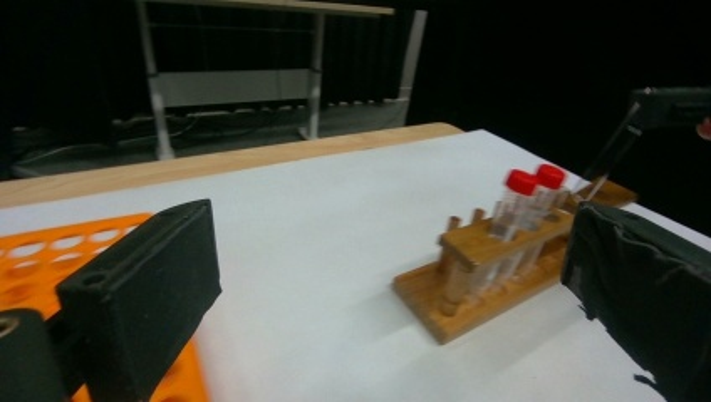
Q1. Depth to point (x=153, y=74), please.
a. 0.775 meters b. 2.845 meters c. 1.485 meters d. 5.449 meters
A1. c.

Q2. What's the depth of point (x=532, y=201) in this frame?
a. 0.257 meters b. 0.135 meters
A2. a.

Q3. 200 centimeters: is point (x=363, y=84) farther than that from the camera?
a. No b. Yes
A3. b.

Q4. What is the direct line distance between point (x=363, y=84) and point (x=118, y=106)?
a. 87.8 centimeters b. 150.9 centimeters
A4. b.

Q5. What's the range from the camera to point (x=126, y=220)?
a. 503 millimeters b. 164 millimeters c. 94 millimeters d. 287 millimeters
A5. d.

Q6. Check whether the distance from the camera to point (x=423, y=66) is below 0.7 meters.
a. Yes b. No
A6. b.

